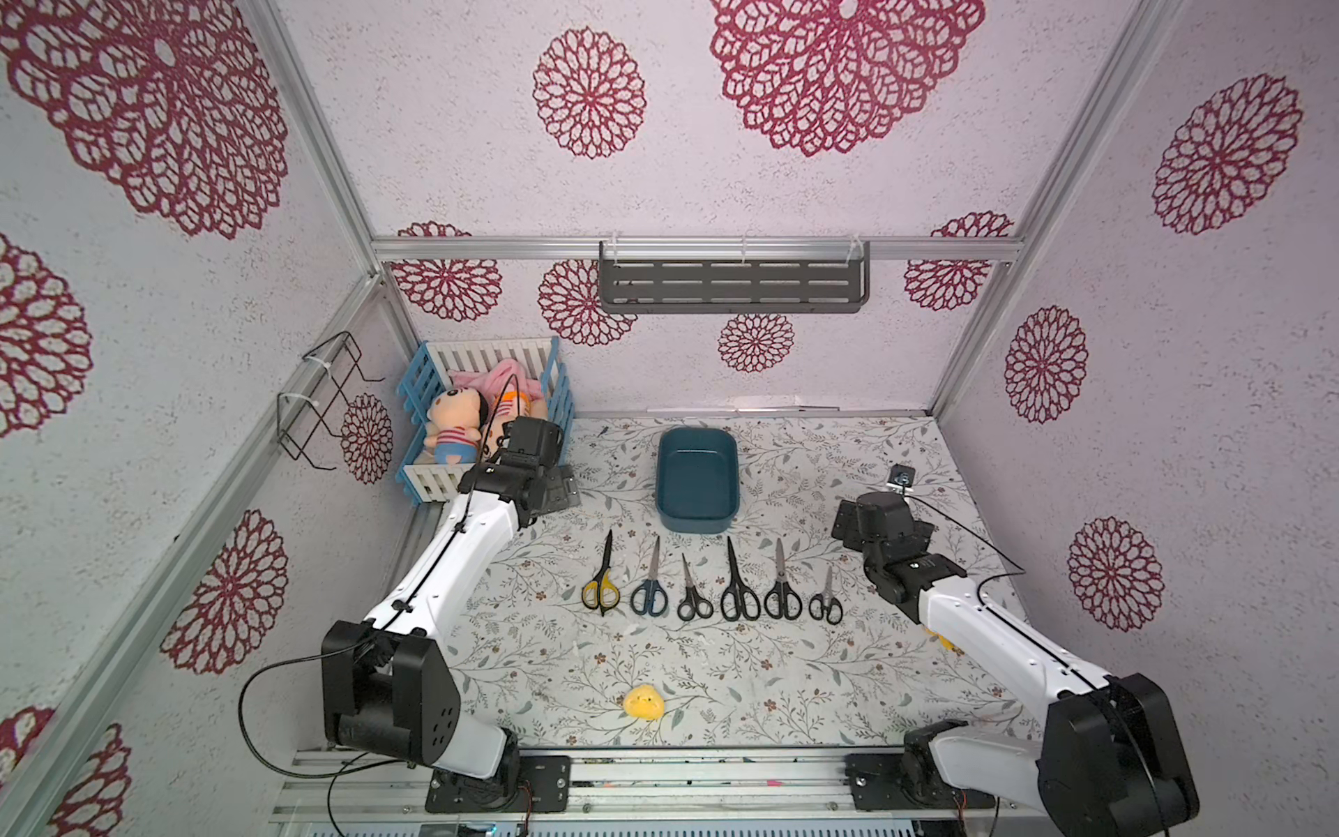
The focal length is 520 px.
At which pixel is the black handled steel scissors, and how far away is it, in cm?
(782, 600), 93.7 cm
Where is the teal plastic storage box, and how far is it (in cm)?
(697, 470), 112.2 cm
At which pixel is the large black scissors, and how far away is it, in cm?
(740, 601), 93.5 cm
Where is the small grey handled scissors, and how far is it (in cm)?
(704, 608), 93.1 cm
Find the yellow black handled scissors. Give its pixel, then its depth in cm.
(601, 593), 95.0 cm
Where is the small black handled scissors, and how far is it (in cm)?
(821, 605), 93.5 cm
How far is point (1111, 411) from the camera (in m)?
0.797
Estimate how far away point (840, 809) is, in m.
0.737
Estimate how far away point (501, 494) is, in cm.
57.1
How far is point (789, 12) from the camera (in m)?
0.718
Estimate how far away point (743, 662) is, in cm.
87.4
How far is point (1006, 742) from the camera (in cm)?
56.6
